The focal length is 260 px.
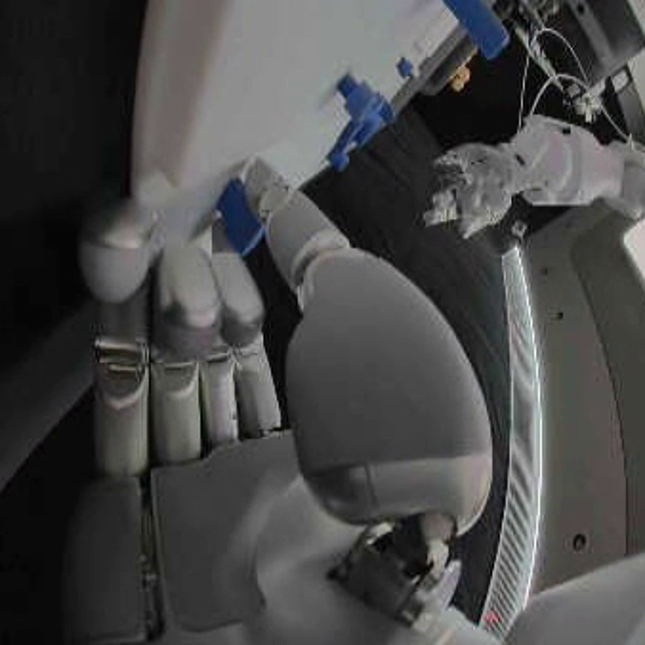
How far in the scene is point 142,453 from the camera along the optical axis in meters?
0.071

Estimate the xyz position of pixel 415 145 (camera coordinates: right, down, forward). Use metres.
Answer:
(0.745, -1.050, 1.740)

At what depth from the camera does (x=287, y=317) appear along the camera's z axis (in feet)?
2.494

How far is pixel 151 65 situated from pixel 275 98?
1.53 inches

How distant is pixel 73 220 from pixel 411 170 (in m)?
1.818

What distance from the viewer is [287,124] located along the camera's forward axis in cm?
9.0

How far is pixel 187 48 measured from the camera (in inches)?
1.29

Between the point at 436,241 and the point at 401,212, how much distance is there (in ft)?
1.042

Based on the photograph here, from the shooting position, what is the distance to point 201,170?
0.205 ft

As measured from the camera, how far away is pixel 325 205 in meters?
0.963

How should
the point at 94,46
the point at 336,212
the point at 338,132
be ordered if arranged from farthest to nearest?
the point at 336,212 > the point at 338,132 > the point at 94,46

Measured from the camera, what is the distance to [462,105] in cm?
205.0

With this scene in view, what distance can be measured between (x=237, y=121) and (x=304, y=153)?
0.402ft

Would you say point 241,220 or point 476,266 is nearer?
point 241,220

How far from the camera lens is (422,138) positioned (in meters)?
1.925

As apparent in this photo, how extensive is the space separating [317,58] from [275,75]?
0.020 metres

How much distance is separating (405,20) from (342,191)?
1022 millimetres

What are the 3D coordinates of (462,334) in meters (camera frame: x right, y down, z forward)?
(0.811, 0.072, 1.399)

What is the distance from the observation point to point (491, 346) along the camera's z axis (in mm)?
1648

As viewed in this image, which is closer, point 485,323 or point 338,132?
point 338,132

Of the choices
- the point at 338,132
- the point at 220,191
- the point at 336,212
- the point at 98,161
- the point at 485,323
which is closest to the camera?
the point at 98,161

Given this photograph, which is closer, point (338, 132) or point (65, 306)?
point (65, 306)

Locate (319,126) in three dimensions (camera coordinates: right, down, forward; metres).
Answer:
(0.001, -0.101, 0.148)
